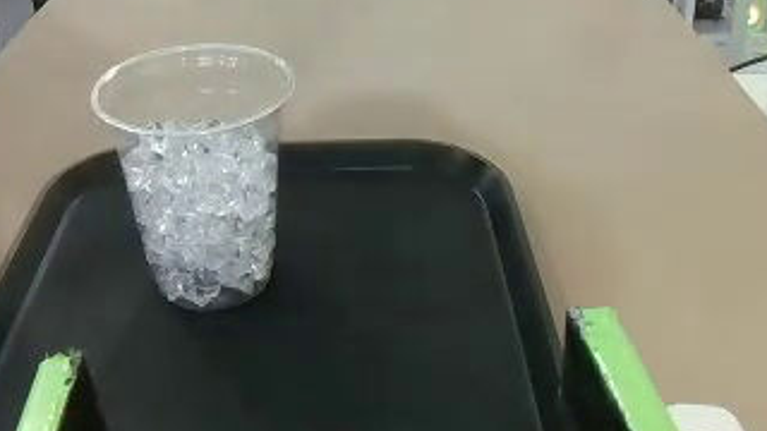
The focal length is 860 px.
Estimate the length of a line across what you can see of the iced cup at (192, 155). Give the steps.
Real size ≈ 12.8 cm
Opposite edges: (192, 44), (192, 307)
Apparent size = 307 − 44 = 263 px
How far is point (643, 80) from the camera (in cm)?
62.6
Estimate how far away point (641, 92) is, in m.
0.611
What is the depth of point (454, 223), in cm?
46.6
